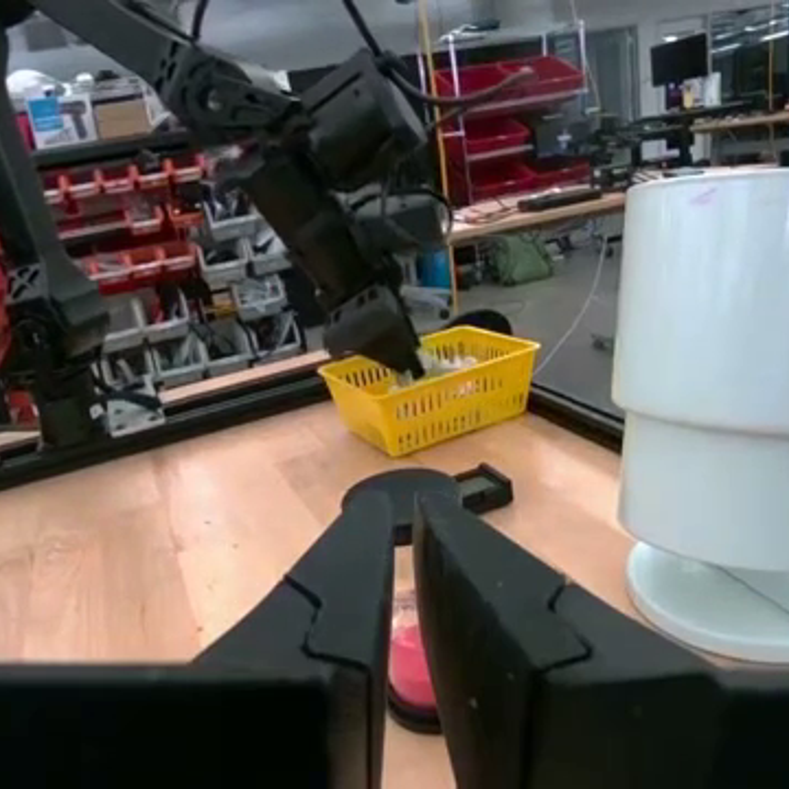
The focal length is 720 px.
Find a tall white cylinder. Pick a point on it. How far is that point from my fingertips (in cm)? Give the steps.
Where the fingertips would meet: pixel (397, 520), depth: about 10.9 cm
Tall white cylinder: pixel (772, 253), depth: about 25.0 cm
Ahead = object depth - fingertip depth = 25.0 - 10.9 = 14.1 cm
Right of the fingertips: about 14.6 cm
Down from the fingertips: about -7.0 cm
Distance = sqrt(ahead^2 + right^2 + down^2) = sqrt(14.1^2 + 14.6^2 + (-7.0)^2) = 21.5 cm
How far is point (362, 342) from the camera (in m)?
0.509
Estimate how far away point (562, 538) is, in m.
0.416
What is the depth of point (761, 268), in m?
0.252
